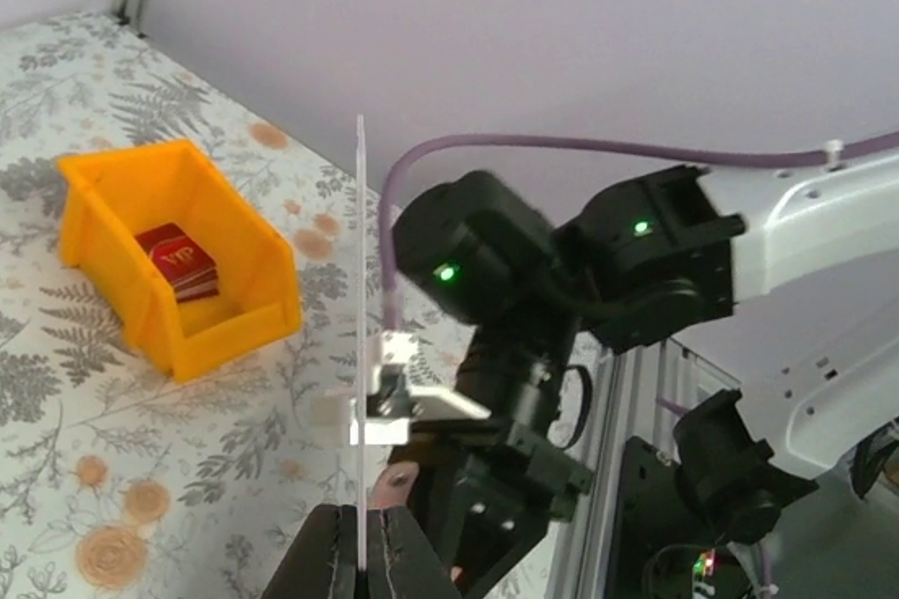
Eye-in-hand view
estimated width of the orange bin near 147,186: 12.9 cm
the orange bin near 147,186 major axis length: 18.8 cm
